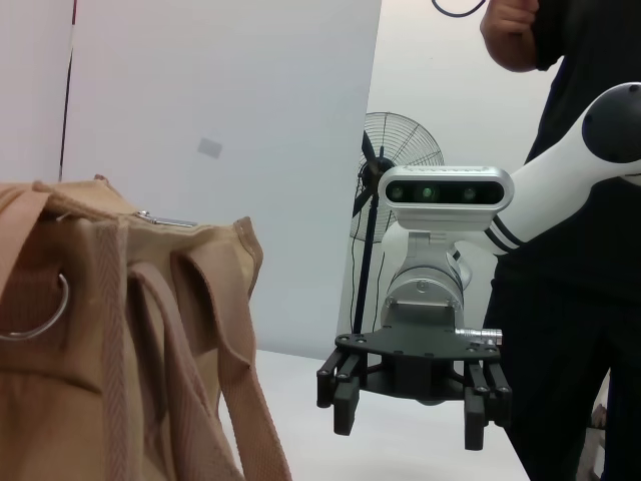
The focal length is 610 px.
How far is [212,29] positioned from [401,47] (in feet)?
5.595

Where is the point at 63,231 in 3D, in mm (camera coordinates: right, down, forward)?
(-92, -4, 225)

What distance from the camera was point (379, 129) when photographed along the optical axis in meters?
2.487

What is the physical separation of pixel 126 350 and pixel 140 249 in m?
0.041

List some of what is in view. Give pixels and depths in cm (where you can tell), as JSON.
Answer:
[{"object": "bag", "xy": [101, 351]}, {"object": "person", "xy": [571, 250], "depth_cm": 92.9}, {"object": "fan", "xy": [401, 149], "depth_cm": 248.4}]

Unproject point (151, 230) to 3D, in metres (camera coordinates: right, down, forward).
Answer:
(-0.064, -0.005, 0.243)

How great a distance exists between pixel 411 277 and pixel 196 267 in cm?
25.8

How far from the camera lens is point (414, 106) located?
2.406 m

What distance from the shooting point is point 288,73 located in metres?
0.799

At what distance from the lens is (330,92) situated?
799 mm

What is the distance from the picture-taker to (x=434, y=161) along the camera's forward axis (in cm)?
246.9

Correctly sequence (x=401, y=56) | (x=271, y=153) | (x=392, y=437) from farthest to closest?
1. (x=401, y=56)
2. (x=271, y=153)
3. (x=392, y=437)

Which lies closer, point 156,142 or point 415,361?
point 415,361

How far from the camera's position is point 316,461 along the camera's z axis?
22.03 inches

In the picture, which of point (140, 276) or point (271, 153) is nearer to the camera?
point (140, 276)

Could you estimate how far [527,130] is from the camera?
239.5cm

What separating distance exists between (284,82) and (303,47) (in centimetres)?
5.0

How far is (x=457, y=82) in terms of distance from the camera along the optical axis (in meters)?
2.375
